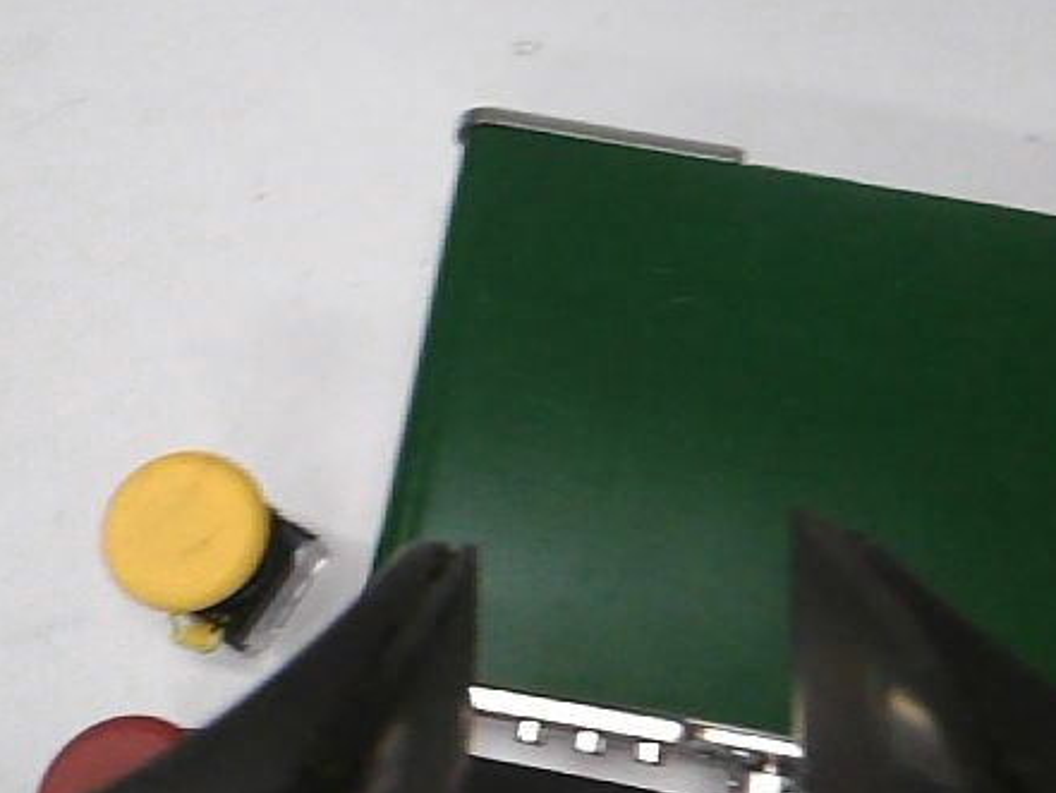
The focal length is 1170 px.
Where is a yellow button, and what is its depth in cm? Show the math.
Pixel: (187, 521)
Edge pixels: (104, 533), (269, 533)
Apparent span = 269 − 104 = 165 px
Real span ≈ 3.8 cm
Depth = focal length × real span ÷ apparent span = 1170 × 3.8 ÷ 165 = 26.9 cm
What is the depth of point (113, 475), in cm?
35.7
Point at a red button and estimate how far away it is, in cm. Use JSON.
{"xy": [118, 743], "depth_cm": 25.9}
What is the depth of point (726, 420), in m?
0.301
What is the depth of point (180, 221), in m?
0.388
